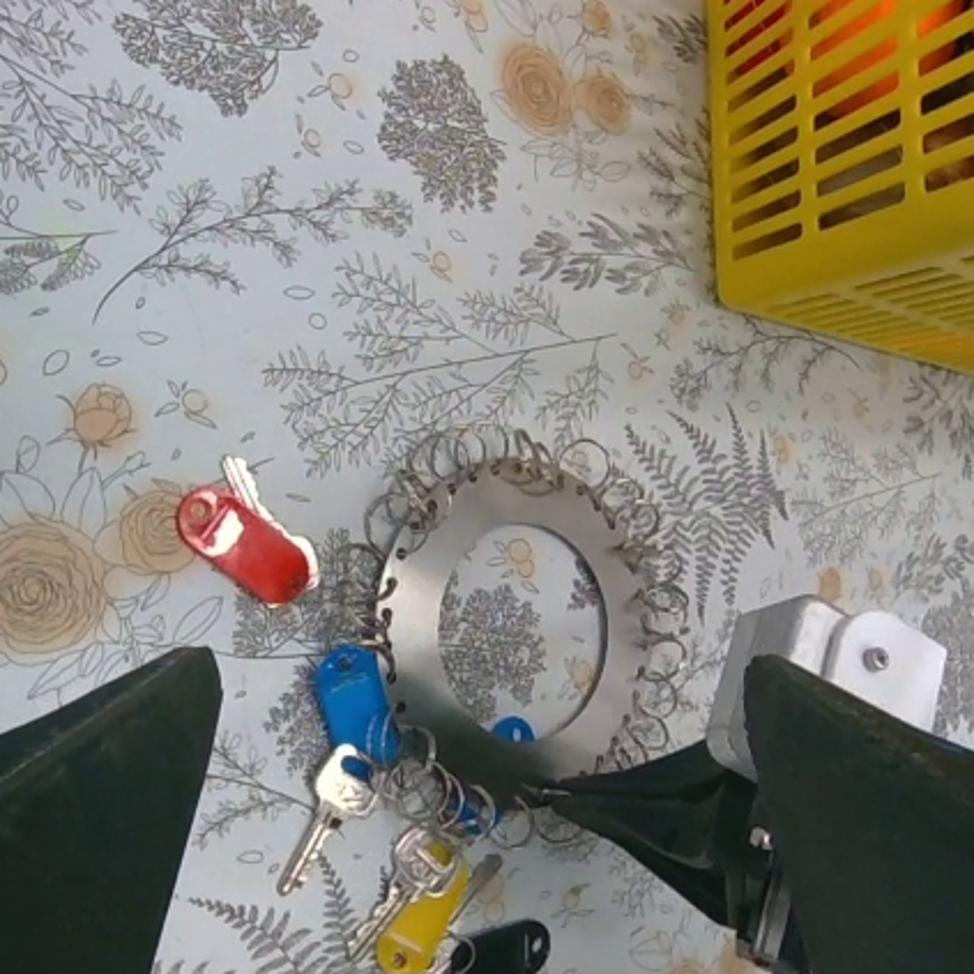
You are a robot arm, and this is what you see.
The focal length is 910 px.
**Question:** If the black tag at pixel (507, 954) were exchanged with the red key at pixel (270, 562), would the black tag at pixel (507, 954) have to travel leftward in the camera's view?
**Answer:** yes

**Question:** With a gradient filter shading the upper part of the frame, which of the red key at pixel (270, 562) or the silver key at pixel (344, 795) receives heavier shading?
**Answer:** the red key

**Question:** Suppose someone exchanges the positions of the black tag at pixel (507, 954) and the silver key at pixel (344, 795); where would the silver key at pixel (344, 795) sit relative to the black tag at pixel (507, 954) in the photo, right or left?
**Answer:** right

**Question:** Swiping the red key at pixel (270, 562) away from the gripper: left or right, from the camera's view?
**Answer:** left

